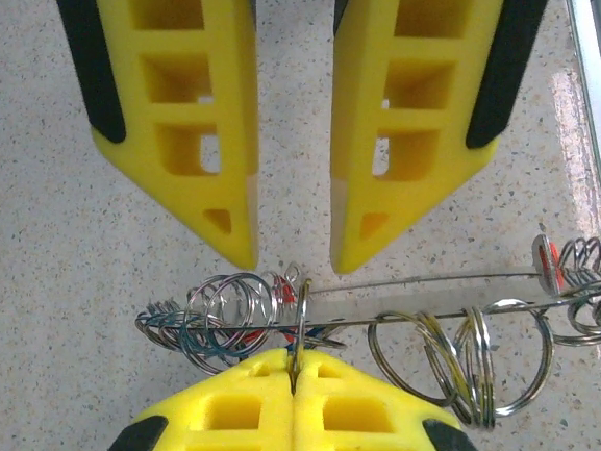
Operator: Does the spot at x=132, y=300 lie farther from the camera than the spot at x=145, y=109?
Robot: yes
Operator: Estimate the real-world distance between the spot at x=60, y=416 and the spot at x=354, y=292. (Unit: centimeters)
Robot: 25.7 centimetres
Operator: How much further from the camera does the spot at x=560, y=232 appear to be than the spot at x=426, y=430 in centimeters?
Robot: 16.6 centimetres
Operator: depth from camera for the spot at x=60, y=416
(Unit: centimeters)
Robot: 31.5 centimetres
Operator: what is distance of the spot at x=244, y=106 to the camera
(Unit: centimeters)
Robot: 6.8 centimetres
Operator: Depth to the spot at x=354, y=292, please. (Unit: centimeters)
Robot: 25.8 centimetres
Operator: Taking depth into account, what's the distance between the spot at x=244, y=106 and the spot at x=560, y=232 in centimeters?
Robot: 22.3 centimetres
